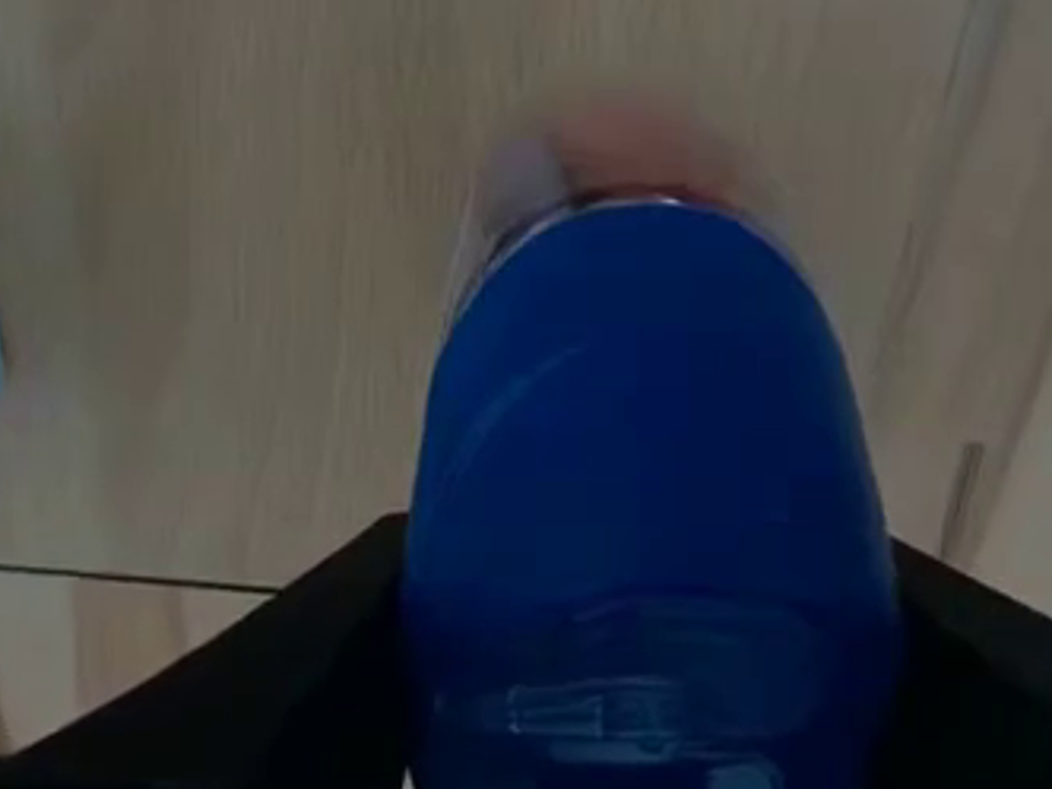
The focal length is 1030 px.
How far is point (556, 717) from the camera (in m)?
0.08
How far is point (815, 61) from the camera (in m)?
0.18
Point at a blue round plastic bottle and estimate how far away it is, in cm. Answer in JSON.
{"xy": [651, 606], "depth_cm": 7.6}
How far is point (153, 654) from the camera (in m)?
0.24
